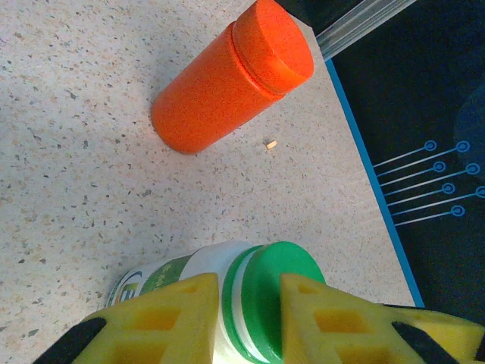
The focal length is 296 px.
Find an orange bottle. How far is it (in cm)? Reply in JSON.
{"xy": [221, 91], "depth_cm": 17.2}
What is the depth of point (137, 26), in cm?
23.7
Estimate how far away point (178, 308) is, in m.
0.069
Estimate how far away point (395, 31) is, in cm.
49.9
